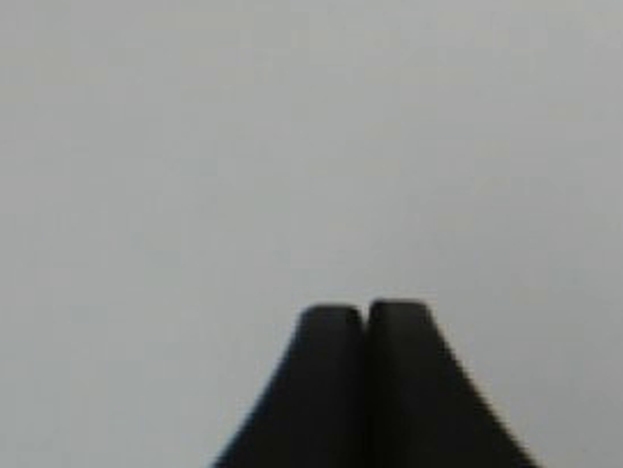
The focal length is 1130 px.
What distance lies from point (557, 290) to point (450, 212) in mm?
52

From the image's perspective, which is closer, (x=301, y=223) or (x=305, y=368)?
(x=305, y=368)

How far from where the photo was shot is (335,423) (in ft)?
0.307

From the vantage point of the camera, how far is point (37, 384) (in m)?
0.412

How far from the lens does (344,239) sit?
0.435 meters

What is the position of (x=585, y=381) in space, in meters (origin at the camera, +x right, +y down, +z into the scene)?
(0.094, 0.050, 0.394)

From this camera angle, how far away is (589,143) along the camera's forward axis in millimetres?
451

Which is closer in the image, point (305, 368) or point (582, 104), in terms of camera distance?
point (305, 368)

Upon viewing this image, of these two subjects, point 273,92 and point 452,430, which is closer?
point 452,430

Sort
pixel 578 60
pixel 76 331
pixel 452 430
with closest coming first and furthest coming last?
pixel 452 430
pixel 76 331
pixel 578 60

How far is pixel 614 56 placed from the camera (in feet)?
1.562

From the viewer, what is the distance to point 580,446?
0.381 metres

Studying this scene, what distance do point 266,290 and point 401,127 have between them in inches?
3.62

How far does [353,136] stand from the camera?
463 mm

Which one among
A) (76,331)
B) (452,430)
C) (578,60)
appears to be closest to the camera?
(452,430)

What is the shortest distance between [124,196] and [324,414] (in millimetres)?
370

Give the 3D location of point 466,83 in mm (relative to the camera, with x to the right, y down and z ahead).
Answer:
(66, -63, 475)

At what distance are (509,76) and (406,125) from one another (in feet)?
0.169

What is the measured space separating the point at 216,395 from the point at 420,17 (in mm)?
198

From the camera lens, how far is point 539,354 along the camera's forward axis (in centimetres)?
40.1

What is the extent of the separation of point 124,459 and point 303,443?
31.4 cm

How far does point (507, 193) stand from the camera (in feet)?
1.447

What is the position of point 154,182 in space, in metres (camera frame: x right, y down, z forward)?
(-0.063, -0.021, 0.458)
